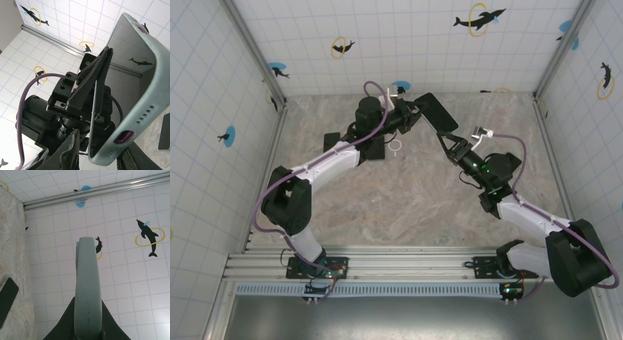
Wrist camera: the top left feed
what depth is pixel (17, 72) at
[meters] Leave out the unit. 0.853
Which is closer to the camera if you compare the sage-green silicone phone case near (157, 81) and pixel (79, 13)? sage-green silicone phone case near (157, 81)
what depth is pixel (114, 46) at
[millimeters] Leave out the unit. 145
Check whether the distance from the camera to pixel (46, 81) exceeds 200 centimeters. No
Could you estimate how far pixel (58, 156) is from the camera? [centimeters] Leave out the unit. 6.1
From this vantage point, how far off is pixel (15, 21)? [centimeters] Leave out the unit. 203.2
